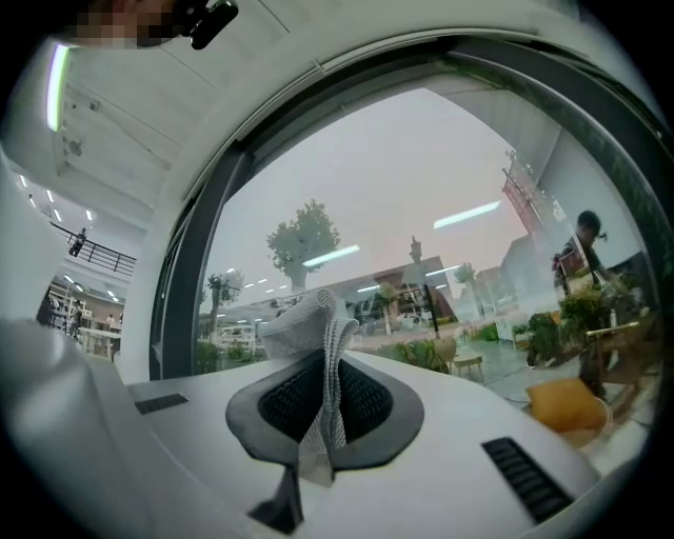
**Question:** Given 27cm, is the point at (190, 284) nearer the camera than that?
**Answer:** no

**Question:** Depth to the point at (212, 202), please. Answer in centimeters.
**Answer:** Along the camera's viewing axis, the point at (212, 202) is 73.9cm out.

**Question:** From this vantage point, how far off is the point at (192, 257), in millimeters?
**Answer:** The depth of the point at (192, 257) is 595mm.

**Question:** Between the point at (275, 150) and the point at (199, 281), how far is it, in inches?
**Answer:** The straight-line distance between the point at (199, 281) and the point at (275, 150) is 43.7in.

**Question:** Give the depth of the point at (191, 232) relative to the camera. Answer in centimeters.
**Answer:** The camera sees the point at (191, 232) at a depth of 61.1cm.

